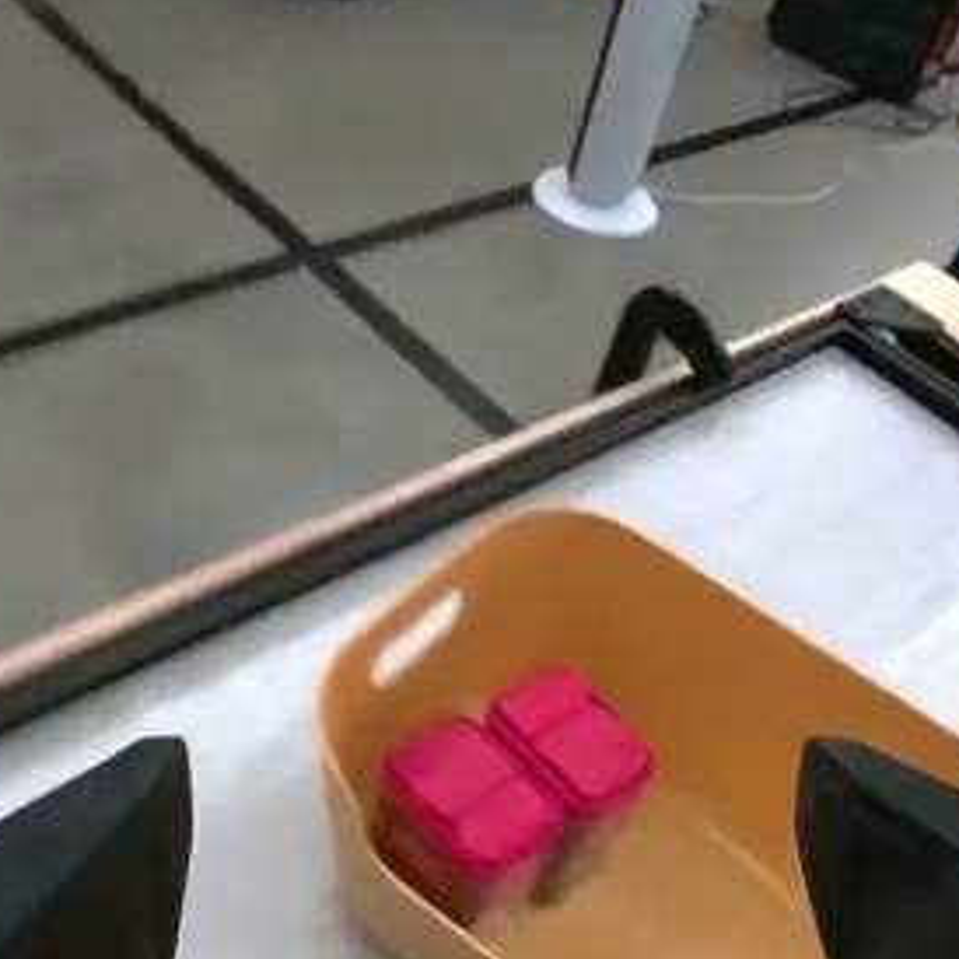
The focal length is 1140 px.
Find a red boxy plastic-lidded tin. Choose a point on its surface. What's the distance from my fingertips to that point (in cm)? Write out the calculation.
Where the fingertips would meet: pixel (509, 797), depth ≈ 11.0 cm
Red boxy plastic-lidded tin: pixel (554, 722), depth ≈ 46.8 cm
Forward = object depth − fingertip depth = 46.8 − 11.0 = 35.8 cm
Right of the fingertips ≈ 5.2 cm
Down from the fingertips ≈ 3.2 cm
Distance = √(forward² + right² + down²) = √(35.8² + 5.2² + 3.2²) = 36.3 cm
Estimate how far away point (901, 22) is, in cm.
308.9
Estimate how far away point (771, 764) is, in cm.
50.5
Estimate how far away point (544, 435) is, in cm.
70.3
